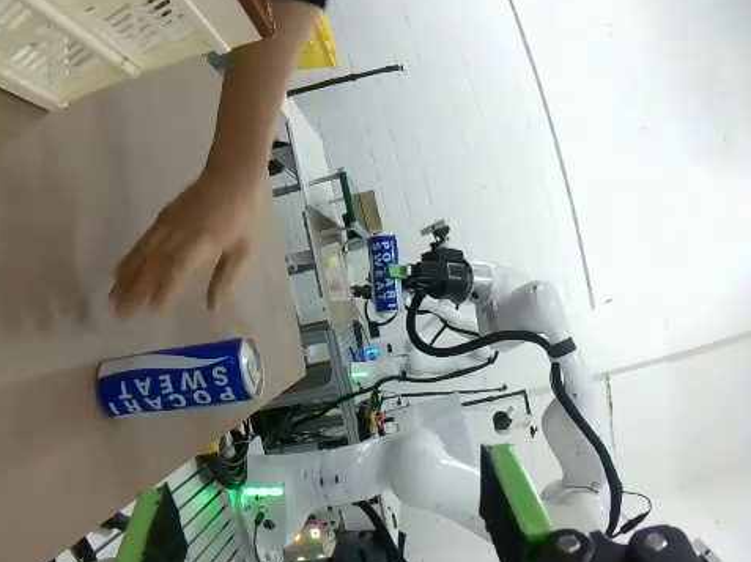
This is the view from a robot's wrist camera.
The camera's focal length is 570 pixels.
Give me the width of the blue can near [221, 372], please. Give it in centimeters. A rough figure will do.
~5 cm
